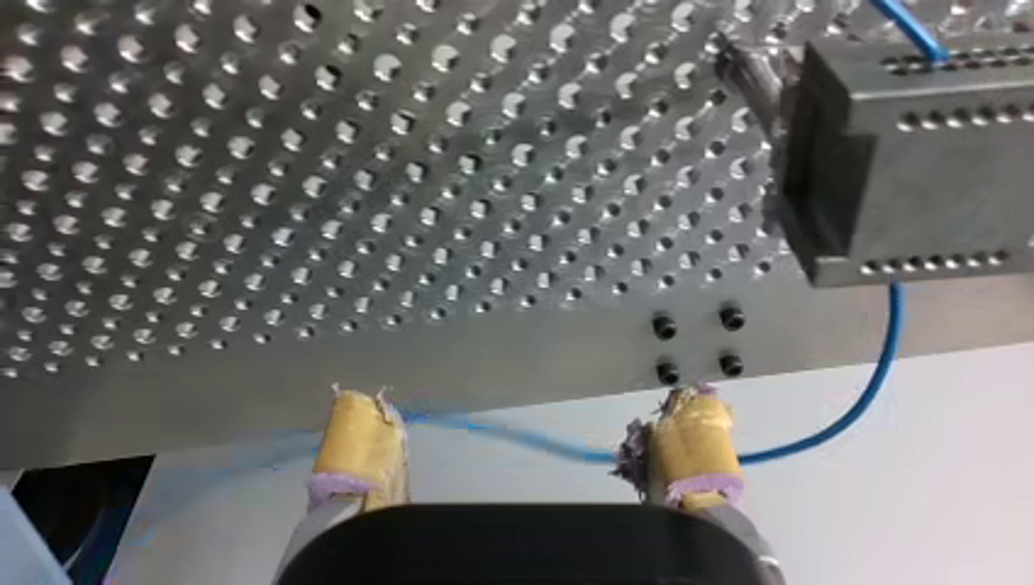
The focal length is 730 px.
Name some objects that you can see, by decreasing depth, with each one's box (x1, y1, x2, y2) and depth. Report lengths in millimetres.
- black screw: [719, 353, 744, 378], 344 mm
- black screw: [656, 361, 680, 385], 343 mm
- black screw: [654, 314, 678, 341], 324 mm
- black screw: [719, 305, 746, 332], 318 mm
- perforated metal plate: [0, 0, 1034, 466], 285 mm
- gray metal block: [783, 34, 1034, 285], 126 mm

